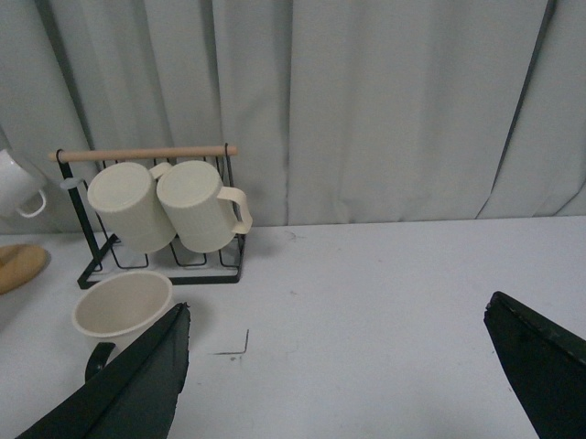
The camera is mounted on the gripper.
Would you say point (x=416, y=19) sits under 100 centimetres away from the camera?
Yes
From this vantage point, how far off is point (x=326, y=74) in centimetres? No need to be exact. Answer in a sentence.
The estimated depth of point (x=326, y=74) from the camera is 48 centimetres.
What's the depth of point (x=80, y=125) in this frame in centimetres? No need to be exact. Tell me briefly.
The camera depth at point (x=80, y=125) is 52 centimetres.
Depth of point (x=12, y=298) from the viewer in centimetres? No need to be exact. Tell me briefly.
Along the camera's viewing axis, point (x=12, y=298) is 49 centimetres out.
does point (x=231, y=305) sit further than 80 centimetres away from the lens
No
